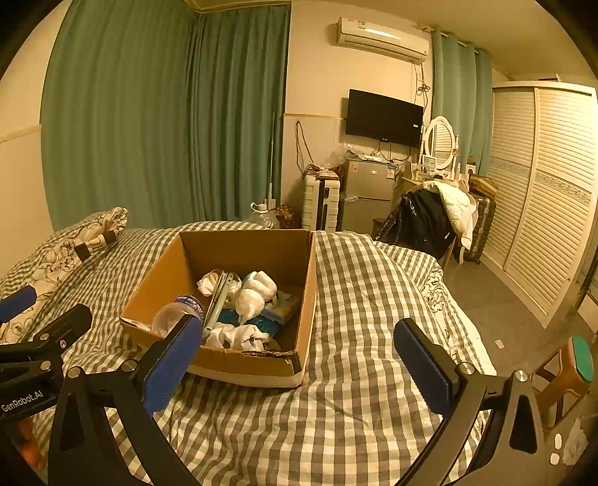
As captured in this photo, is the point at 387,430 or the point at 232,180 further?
the point at 232,180

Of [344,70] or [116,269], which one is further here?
[344,70]

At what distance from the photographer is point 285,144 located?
6.370 ft

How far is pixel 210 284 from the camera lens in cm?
34.3

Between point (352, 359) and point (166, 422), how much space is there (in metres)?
0.242

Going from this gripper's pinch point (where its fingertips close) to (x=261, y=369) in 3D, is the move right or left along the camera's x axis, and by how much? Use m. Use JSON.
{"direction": "left", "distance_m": 0.036}

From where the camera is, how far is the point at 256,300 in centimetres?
28.1

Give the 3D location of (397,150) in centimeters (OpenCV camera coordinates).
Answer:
(93.0, -94.2, 187.4)

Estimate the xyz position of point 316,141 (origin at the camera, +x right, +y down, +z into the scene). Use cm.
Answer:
(16.3, -97.7, 190.2)

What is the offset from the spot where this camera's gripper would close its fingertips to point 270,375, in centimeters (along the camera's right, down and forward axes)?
(-2.9, 8.5, 7.2)

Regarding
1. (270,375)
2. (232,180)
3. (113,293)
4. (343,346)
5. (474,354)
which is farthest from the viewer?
(232,180)

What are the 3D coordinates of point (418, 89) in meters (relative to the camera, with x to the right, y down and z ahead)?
(1.157, -1.547, 1.593)

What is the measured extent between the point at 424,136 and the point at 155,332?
2.332 m

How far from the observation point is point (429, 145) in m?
1.763

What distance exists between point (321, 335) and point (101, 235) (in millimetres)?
575

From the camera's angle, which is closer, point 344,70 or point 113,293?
point 113,293

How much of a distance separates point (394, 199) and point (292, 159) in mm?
978

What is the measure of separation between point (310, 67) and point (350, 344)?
7.230 feet

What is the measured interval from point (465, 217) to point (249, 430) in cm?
119.7

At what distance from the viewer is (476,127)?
1597 millimetres

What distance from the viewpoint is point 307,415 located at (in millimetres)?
190

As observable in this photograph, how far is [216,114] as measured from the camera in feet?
5.902

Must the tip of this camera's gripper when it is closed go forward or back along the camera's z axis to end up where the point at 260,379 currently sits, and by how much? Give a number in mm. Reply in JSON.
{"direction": "forward", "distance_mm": 85}

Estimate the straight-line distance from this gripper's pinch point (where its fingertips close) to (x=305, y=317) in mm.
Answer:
95

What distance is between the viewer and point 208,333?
253mm

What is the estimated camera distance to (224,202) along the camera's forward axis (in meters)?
2.193

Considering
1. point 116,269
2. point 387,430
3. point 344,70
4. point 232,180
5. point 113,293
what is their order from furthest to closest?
point 232,180 > point 344,70 > point 116,269 > point 113,293 > point 387,430
